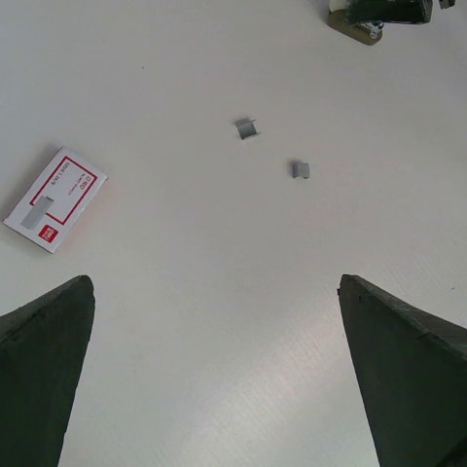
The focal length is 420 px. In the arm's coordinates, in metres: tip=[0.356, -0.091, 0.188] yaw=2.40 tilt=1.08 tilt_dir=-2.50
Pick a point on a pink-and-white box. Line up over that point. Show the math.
Pink-and-white box: pixel (42, 218)
Spot straight below the gripper: (141, 296)
Offset right in the picture ≈ -0.073 m
Offset up in the picture ≈ 0.053 m
Picture right, in the arm's axes = (cos(yaw), sin(yaw)) = (cos(2.40), sin(2.40)) = (-0.737, 0.675)
Picture up, in the arm's axes = (-sin(yaw), cos(yaw)) = (-0.675, -0.737)
Move = offset right × picture right + offset up × picture up = -0.073 × (-0.737, 0.675) + 0.053 × (-0.675, -0.737) = (0.018, -0.088) m
New position = tip + move = (0.356, -0.091) + (0.018, -0.088) = (0.374, -0.179) m
Length of the move = √(0.018² + (-0.088)²) = 0.090 m
Already lined up (within 0.02 m)? 0.090 ≥ 0.02, so no
